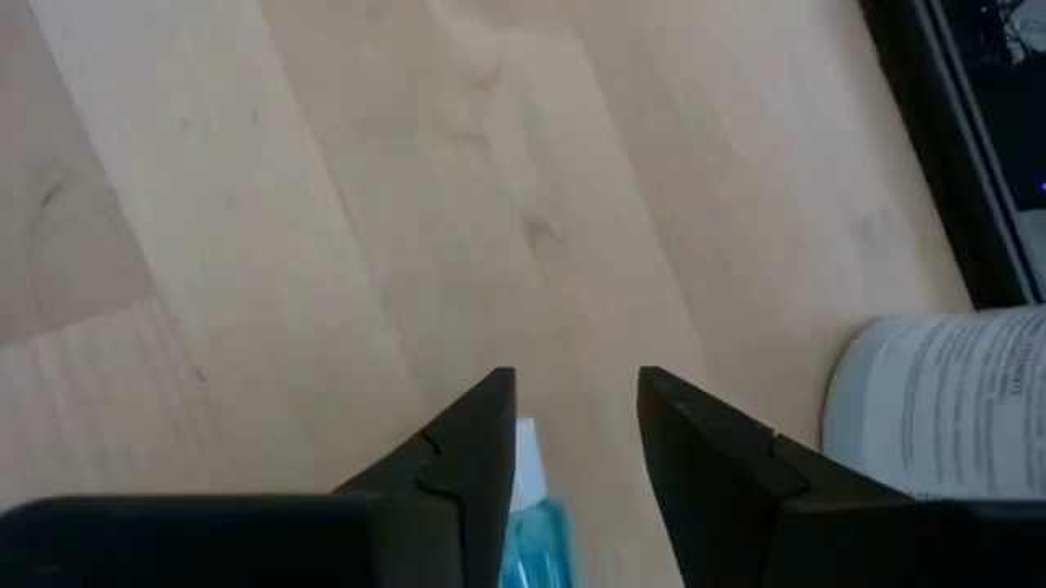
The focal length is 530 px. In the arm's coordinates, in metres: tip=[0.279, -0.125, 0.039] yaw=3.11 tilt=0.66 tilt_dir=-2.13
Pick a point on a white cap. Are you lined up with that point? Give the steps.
White cap: at (528, 484)
Spot straight below the gripper: (500, 390)
Gap right in the image ≈ 0.005 m
Gap up in the image ≈ -0.025 m
Image right, in the arm's axes = (cos(yaw), sin(yaw)) = (cos(3.11), sin(3.11)) = (-1.000, 0.032)
Image up, in the arm's axes = (-sin(yaw), cos(yaw)) = (-0.032, -1.000)
Move = gap right × image right + gap up × image up = 0.005 × (-1.000, 0.032) + (-0.025) × (-0.032, -1.000) = (-0.004, 0.025) m
Target = tip + move = (0.279, -0.125) + (-0.004, 0.025) = (0.275, -0.100) m
Distance to move = √((-0.004)² + 0.025²) = 0.025 m
Lined up (within 0.02 m)? 0.025 ≥ 0.02, so no
